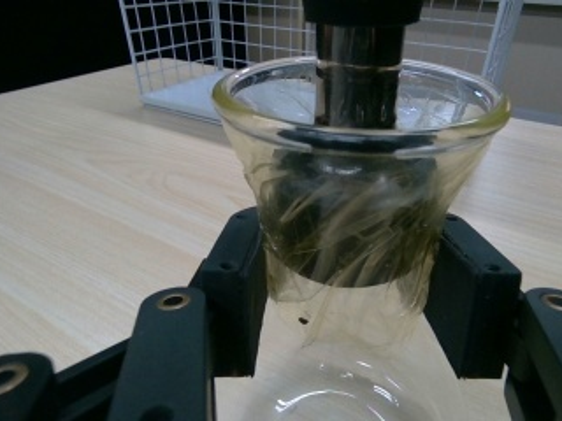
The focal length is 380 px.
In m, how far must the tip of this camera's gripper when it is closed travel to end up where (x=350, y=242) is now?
0.041

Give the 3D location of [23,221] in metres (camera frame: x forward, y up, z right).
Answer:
(0.295, -0.008, -0.190)

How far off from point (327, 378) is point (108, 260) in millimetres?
162

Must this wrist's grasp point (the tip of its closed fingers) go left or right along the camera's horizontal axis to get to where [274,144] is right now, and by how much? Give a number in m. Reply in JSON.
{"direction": "left", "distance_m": 0.017}

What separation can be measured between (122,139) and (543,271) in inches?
15.81

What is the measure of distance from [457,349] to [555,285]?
0.652 feet

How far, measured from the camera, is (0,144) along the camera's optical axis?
0.412 m

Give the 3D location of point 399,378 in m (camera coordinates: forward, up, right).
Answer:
(0.178, -0.080, 0.057)

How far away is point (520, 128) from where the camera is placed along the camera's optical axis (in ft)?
1.403

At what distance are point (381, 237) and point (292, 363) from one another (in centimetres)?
13.6

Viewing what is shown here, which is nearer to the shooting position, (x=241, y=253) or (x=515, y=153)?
(x=241, y=253)

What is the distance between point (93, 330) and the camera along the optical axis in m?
0.210

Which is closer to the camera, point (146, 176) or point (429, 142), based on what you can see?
point (429, 142)

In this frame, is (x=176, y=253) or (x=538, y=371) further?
(x=176, y=253)

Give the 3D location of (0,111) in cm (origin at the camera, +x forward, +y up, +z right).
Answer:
(49.7, 12.4, -34.7)

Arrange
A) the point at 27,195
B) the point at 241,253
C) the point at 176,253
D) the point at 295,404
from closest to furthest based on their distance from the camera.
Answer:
the point at 241,253, the point at 295,404, the point at 176,253, the point at 27,195

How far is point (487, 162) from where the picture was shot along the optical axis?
357 millimetres

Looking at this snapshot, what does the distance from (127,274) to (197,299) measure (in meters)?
0.193

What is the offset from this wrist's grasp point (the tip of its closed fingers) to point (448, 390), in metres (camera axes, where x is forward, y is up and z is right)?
(0.061, -0.078, 0.062)

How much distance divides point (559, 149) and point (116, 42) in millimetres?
1365

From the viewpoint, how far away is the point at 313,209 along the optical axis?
0.226 ft

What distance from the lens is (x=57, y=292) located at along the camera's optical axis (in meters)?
0.234

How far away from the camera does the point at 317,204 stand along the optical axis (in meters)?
0.068

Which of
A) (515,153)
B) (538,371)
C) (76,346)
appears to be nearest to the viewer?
(538,371)

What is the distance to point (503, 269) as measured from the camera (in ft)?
0.229

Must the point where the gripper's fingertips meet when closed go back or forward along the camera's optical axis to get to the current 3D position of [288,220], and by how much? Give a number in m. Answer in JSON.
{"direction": "back", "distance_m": 0.038}

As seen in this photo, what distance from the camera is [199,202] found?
1.015 ft
